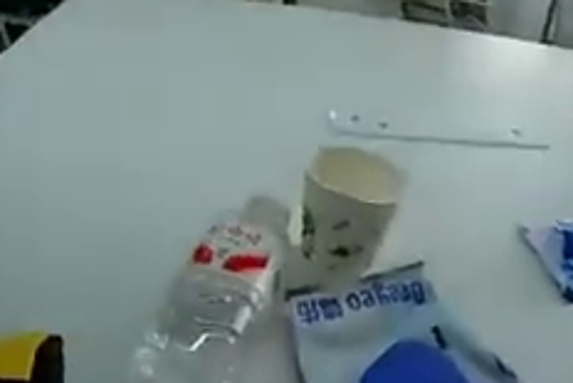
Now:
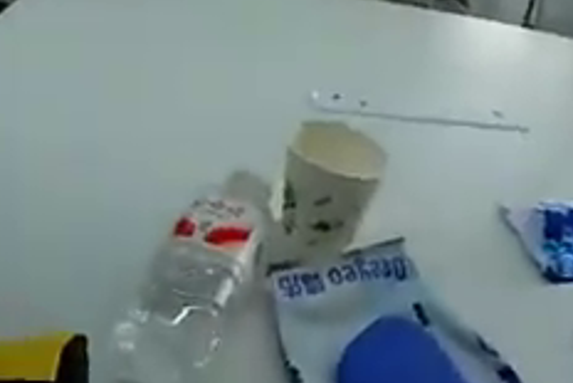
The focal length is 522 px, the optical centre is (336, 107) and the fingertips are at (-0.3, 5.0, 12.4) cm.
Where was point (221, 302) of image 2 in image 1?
[239, 329]
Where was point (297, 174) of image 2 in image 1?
[315, 199]
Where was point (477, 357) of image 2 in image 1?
[495, 378]
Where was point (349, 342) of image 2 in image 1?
[367, 366]
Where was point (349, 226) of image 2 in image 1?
[368, 250]
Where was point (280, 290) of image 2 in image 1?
[298, 315]
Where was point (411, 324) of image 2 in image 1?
[429, 348]
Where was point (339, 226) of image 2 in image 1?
[358, 251]
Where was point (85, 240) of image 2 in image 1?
[104, 266]
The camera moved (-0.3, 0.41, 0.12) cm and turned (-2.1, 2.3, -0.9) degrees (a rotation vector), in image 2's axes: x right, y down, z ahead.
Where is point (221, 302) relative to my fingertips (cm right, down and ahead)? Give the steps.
In image 1: (239, 329)
Lens distortion: too large to triangulate
Depth by eye ~ 24.7 cm
Right of the camera ~ -5.8 cm
Down from the camera ~ 9.9 cm
Offset = (right, down, depth) - fingertips = (-5.8, 9.9, 24.7) - (-0.3, 5.0, 12.4) = (-5.5, 4.9, 12.3) cm
Between the fingers? no
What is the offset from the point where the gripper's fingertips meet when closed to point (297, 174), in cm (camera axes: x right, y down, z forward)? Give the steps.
In image 1: (315, 199)
Lens distortion: small
With the camera's turn undone = (315, 199) rotated by (2.1, -2.3, 0.9) degrees = (293, 179)
Shift in y = 179 - 174 = 5 px, too small to triangulate
Depth by eye ~ 32.5 cm
Right of the camera = (x - centre x) * depth / focal length = (297 - 336) * 32.5 / 522 = -2.4 cm
Down from the camera = (y - centre y) * depth / focal length = (174 - 107) * 32.5 / 522 = 4.2 cm
Offset = (right, down, depth) - fingertips = (-2.4, 4.2, 32.5) - (-0.3, 5.0, 12.4) = (-2.1, -0.8, 20.1) cm
Between the fingers? no
